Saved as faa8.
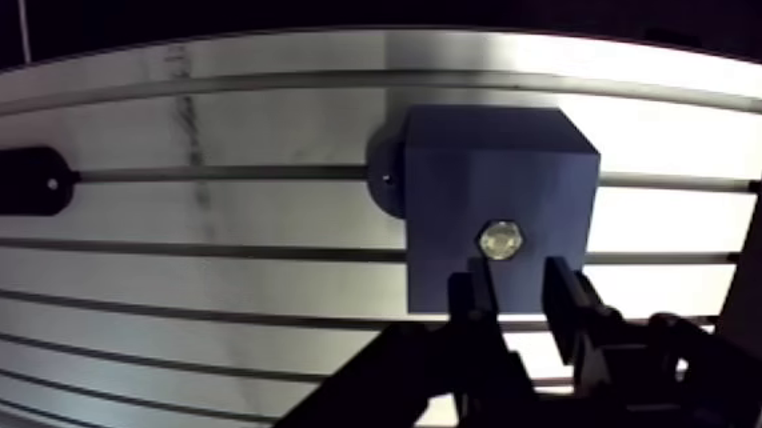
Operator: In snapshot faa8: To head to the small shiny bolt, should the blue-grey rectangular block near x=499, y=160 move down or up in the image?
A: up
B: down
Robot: B
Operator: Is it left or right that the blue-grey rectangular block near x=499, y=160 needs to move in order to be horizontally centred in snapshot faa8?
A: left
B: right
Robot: A
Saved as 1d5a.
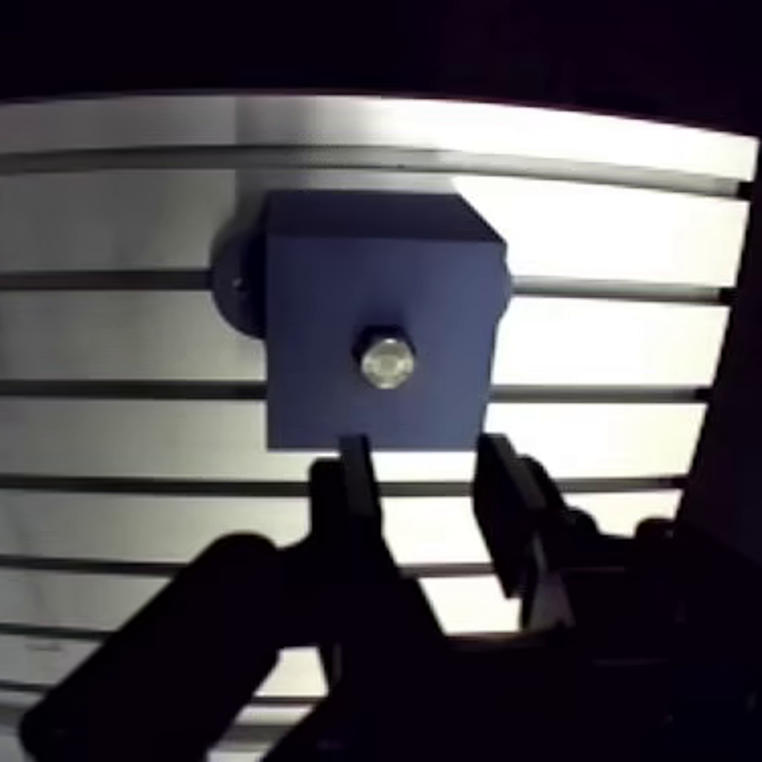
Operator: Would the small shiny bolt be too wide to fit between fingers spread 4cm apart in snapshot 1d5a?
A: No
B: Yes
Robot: A
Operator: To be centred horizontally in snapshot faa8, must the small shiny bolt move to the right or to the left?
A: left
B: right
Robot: A
